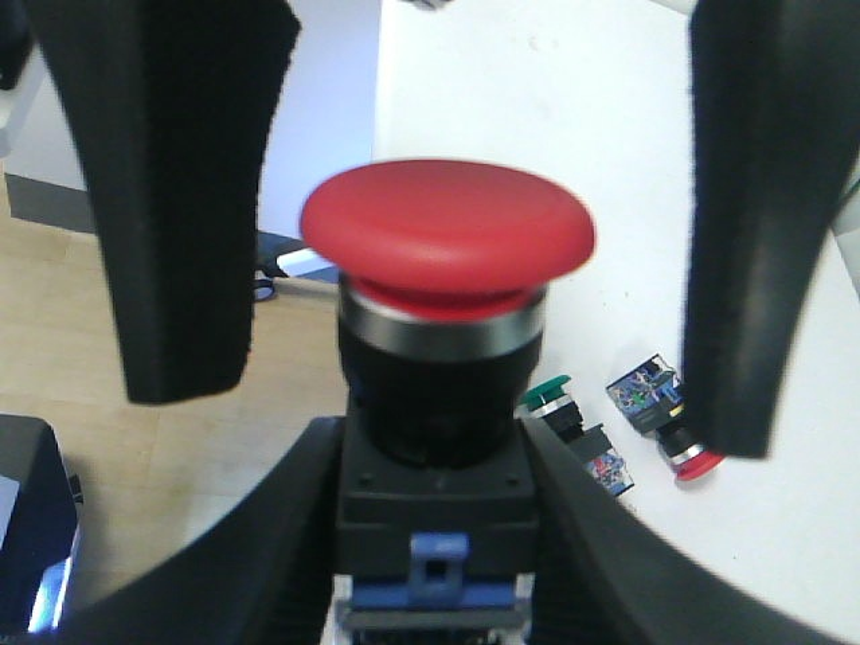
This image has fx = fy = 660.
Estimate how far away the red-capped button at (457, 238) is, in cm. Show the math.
True span ~ 3.7 cm
Endpoints: (305, 238), (593, 238)
Apparent span = 593 - 305 = 288 px
Distance from the camera = focal length * true span / apparent span = 660 * 3.7 / 288 = 8.5 cm
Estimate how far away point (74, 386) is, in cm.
101.7
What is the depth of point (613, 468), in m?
0.415
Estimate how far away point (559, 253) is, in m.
0.082
